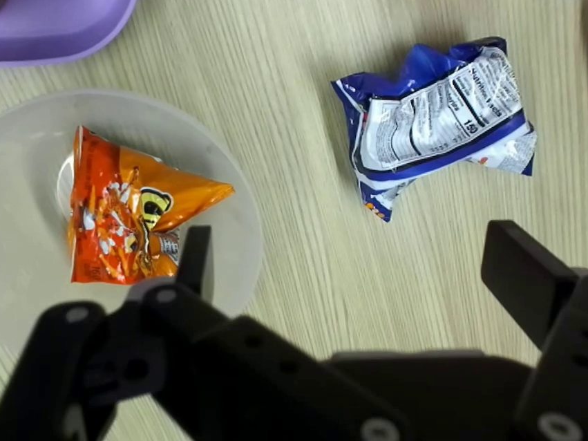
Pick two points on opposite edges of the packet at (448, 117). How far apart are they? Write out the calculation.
Real size ≈ 11.6 cm
Edges: (349, 150), (519, 95)
Apparent size = √((519 - 349)² + (150 - 95)²) = 179 px
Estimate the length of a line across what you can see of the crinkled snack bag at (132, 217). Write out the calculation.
Real size ≈ 9.7 cm
Edges: (107, 281), (155, 159)
Apparent size = √((155 - 107)² + (281 - 159)²) = 131 px
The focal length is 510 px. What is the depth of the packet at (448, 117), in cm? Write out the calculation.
Depth = focal length · real size / apparent size = 510 · 11.6 / 179 = 33.1 cm
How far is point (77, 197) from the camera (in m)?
0.35
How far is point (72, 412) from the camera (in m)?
0.09
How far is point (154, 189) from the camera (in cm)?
33.2
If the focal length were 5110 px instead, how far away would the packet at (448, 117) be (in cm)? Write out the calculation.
Depth = focal length · real size / apparent size = 5110 · 11.6 / 179 = 331.2 cm
